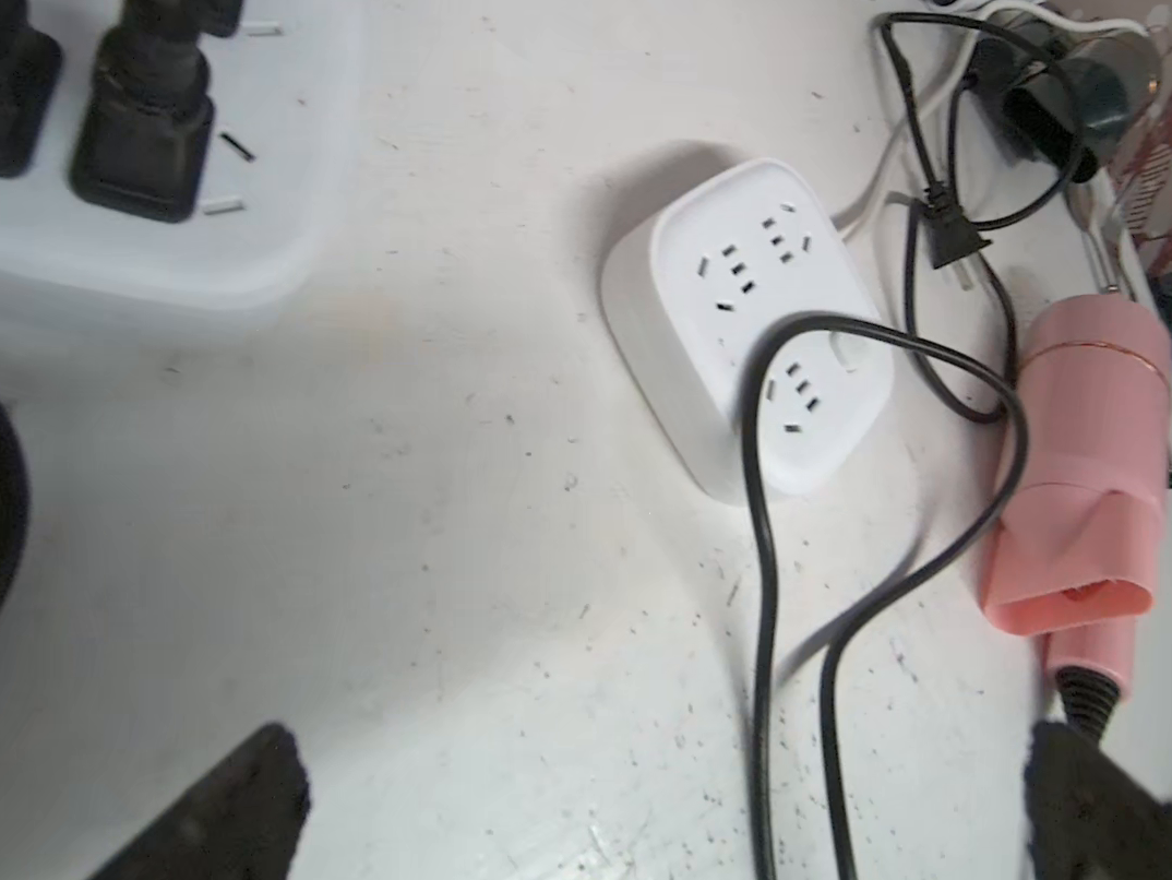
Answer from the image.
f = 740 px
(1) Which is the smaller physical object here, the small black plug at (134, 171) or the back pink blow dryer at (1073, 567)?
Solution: The small black plug
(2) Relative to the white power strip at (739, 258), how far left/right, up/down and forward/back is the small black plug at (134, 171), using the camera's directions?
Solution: 4.7 inches to the left / 0.1 inches up / 4.2 inches back
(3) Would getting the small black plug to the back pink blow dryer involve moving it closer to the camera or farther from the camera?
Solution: Farther
